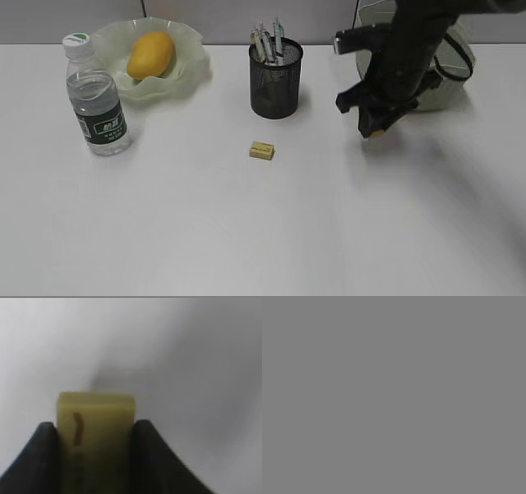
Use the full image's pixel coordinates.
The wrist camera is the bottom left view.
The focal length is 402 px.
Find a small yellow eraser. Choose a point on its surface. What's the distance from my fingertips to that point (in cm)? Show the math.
Where the fingertips would meet: pixel (96, 453), depth ≈ 12.1 cm
Small yellow eraser: pixel (96, 450), depth ≈ 10.6 cm
Forward = object depth - fingertip depth = 10.6 - 12.1 = -1.5 cm
Right of the fingertips ≈ 0.0 cm
Down from the fingertips ≈ -0.4 cm
Total distance = sqrt(forward^2 + right^2 + down^2) = sqrt((-1.5)^2 + 0.0^2 + (-0.4)^2) = 1.6 cm
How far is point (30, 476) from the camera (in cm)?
8.8
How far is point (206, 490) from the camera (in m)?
0.083
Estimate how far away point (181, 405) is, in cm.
15.2
